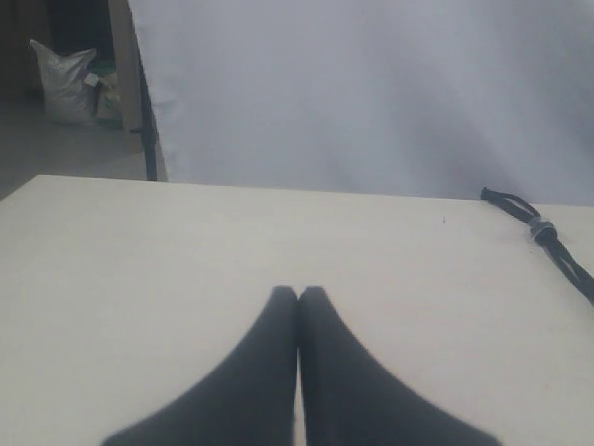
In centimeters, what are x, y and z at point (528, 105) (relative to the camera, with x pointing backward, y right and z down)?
(-75.3, 35.9, -18.2)

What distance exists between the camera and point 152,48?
73.2cm

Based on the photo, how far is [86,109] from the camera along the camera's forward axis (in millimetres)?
2978

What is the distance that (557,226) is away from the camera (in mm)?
649

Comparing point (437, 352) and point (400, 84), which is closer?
point (437, 352)

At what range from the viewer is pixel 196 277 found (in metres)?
0.531

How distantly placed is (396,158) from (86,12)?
2.805m

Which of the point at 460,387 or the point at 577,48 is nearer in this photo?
the point at 460,387

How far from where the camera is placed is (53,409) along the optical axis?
375 mm

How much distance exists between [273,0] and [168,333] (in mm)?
497

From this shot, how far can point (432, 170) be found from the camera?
31.65 inches

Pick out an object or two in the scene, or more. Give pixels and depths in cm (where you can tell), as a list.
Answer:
- dark pole [144,102]: 77.6 cm
- cord [573,267]
- pale sack [63,77]: 289.1 cm

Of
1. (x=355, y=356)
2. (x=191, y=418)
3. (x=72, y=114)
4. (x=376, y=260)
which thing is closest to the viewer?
(x=191, y=418)

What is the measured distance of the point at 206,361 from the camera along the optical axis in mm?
420

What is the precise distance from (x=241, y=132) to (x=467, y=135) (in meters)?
0.363

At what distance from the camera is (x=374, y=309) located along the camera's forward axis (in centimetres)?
48.4

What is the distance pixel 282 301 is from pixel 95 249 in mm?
525

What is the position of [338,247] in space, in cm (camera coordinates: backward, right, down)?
(-59.4, 5.1, 3.0)
